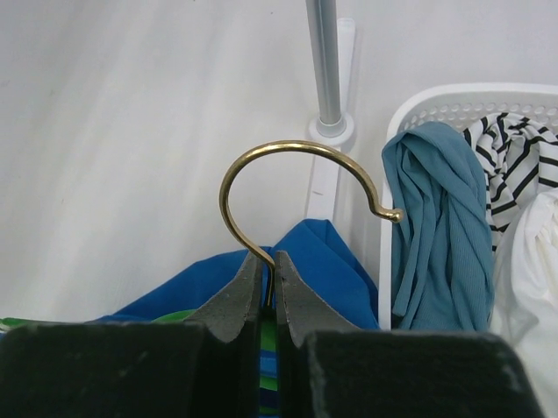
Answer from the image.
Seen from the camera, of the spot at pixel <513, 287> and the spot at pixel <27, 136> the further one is the spot at pixel <27, 136>.
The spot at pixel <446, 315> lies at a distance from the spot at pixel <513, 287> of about 6 centimetres.
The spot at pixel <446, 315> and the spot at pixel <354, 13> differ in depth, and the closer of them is the spot at pixel <446, 315>.
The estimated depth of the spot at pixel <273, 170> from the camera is 43 centimetres.
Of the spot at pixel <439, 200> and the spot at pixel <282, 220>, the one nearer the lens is the spot at pixel <439, 200>.
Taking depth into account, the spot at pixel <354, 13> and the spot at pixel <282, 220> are 35 centimetres apart.
